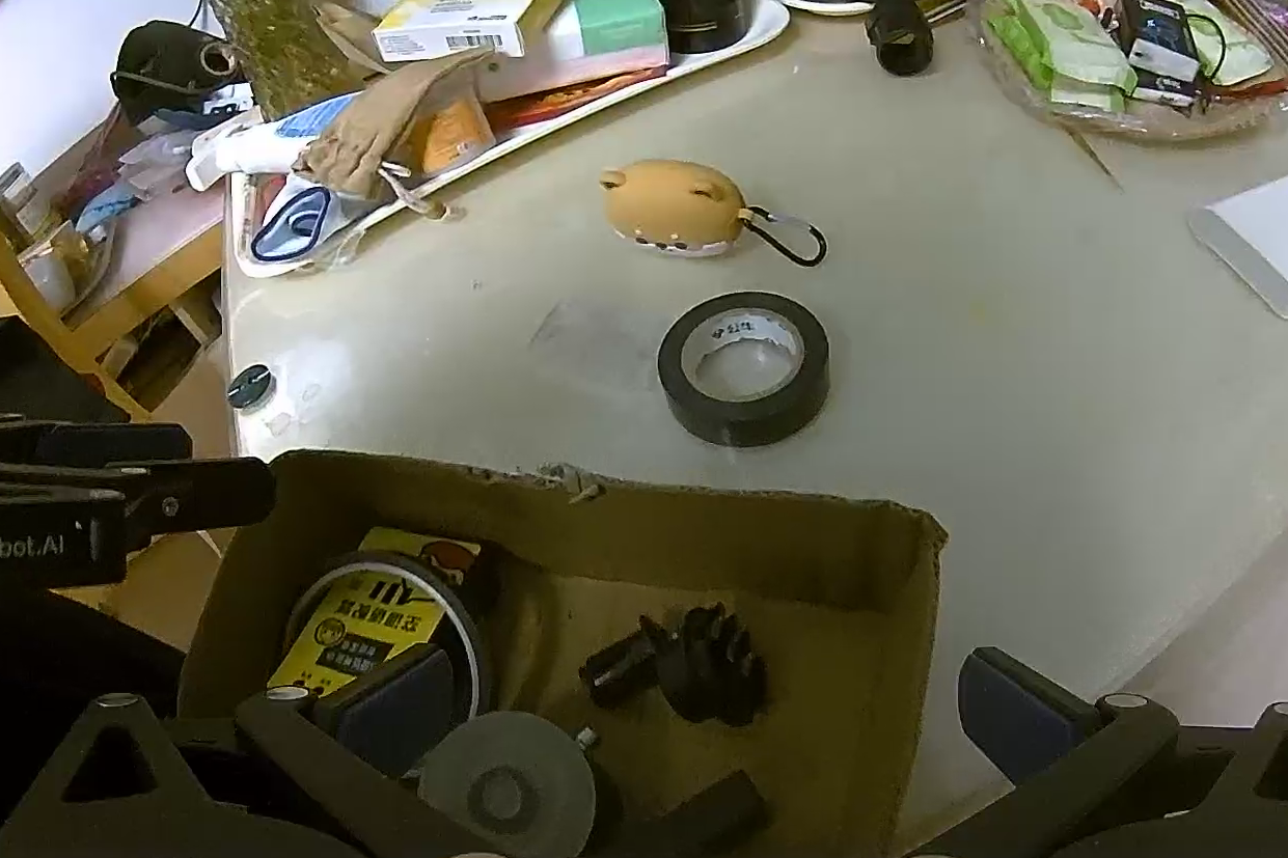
Input: Is the tape roll located at (757, 416) more than 4 centimeters wide, edge to edge?
Output: Yep
Input: How far is the cardboard box located at (497, 0) to the tape roll located at (757, 416) (centimeters)? Round it. Number only.
Output: 34
Input: Distance from camera: which is greater, the tape roll located at (757, 416) or the cardboard box located at (497, 0)?
Output: cardboard box
